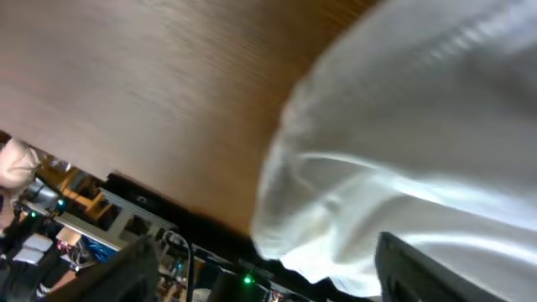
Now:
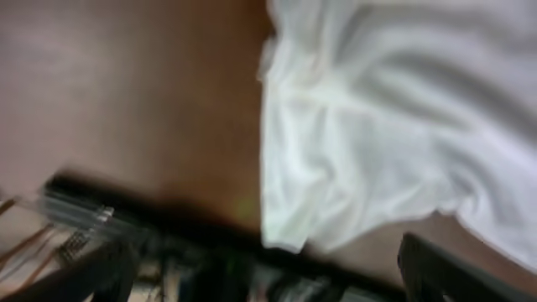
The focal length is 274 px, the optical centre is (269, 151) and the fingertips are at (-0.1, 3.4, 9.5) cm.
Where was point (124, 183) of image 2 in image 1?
[157, 191]
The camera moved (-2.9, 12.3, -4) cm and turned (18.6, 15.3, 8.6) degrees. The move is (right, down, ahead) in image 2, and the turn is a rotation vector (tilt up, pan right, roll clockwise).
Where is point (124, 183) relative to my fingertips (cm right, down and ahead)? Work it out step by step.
Same point in image 1: (157, 191)
Lens distortion: small
With the camera's turn undone = (157, 191) rotated by (-18.6, -15.3, -8.6) degrees = (52, 337)
Disparity in y = 337 - 183 = 154 px
Pixels from centre = 337 - 151 = 186 px
Depth = (focal length * move down - pixels from centre * move ahead) / disparity = (274 * 12.3 - 186 * (-4)) / 154 = (3370.2 - (-744)) / 154 = 4114.2 / 154 = 26.7 cm
Right of the camera ~ -14.3 cm
Down from the camera ~ 3.1 cm
From the fingertips = (right, down, depth) - fingertips = (-14.3, 3.1, 26.7) - (-0.1, 3.4, 9.5) = (-14.2, -0.3, 17.2) cm
Between the fingers? no
